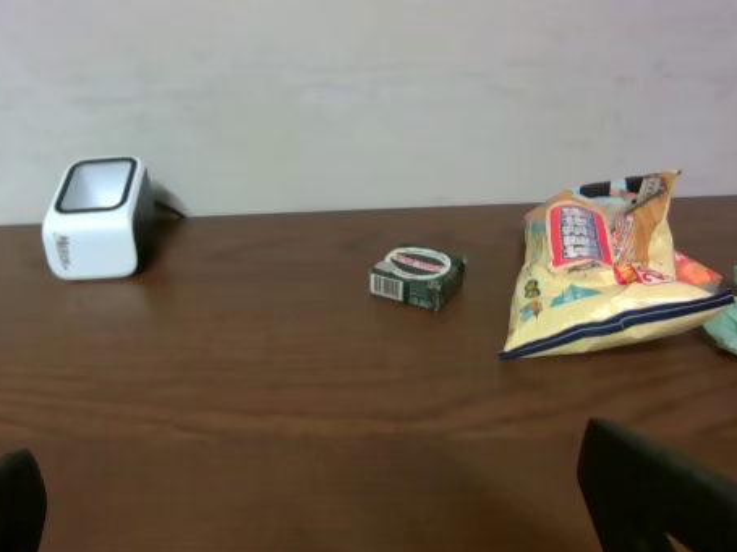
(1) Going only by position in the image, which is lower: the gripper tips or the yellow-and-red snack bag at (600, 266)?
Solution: the gripper tips
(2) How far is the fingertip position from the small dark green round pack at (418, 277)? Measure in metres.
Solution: 0.355 m
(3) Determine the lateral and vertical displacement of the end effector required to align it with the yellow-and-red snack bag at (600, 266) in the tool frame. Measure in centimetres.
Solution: right by 21.6 cm, down by 6.9 cm
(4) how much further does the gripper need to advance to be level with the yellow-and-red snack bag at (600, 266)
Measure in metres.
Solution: 0.276 m
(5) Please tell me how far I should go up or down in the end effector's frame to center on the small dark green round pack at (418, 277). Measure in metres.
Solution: down by 0.100 m
